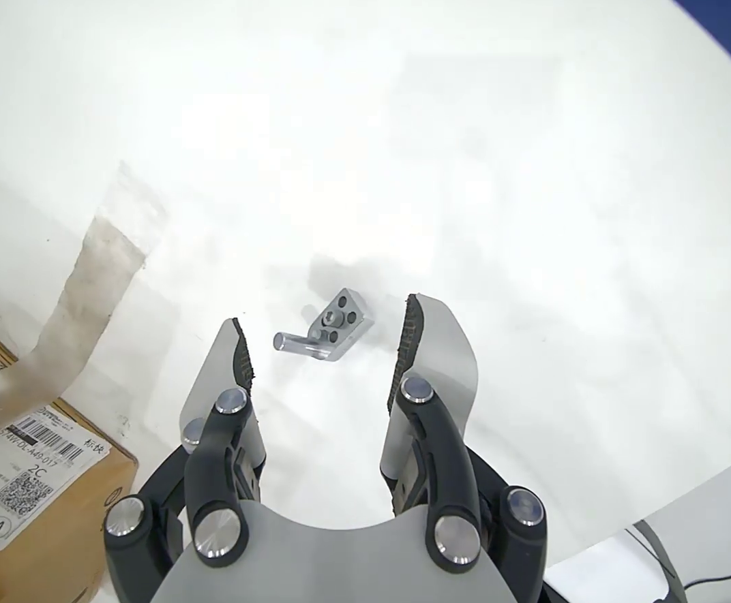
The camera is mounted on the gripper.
If you measured from the camera, would the spot at <155, 287> or the metal bracket near <334, 333> be closer? The metal bracket near <334, 333>
Does the camera see the spot at <580, 149> at a greater distance than the spot at <241, 70>? Yes or no? No
What's the camera depth reading for the spot at <409, 189>? 0.16 metres
Say the depth of the spot at <584, 4>. 0.13 metres
Is the spot at <591, 595> in front of the spot at <367, 227>, as seen from the camera? Yes or no? No
Now find how far the spot at <584, 4> is from the metal bracket near <334, 333>. 0.18 metres
